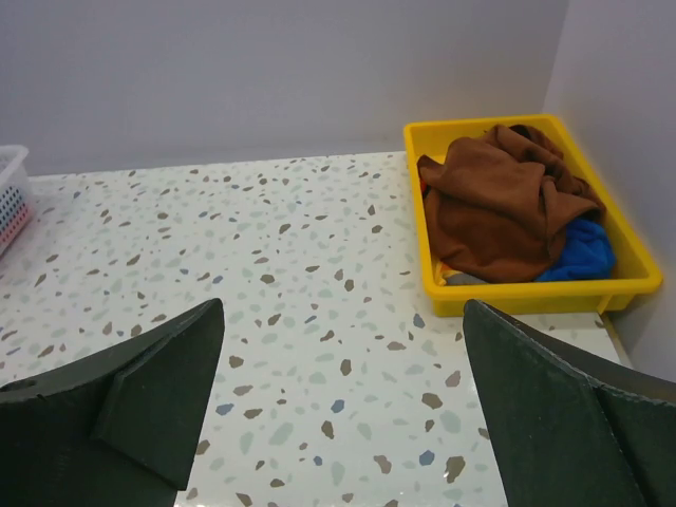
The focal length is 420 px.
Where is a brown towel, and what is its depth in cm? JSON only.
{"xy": [503, 200], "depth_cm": 48.1}
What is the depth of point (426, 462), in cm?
38.4
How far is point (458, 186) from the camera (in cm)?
51.7
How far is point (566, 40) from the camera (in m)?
0.632
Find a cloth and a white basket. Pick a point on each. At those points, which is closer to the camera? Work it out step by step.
Cloth: at (587, 258), depth ≈ 45.0 cm
White basket: at (17, 205), depth ≈ 66.9 cm
Depths: 45.0 < 66.9
Closer to the camera: cloth
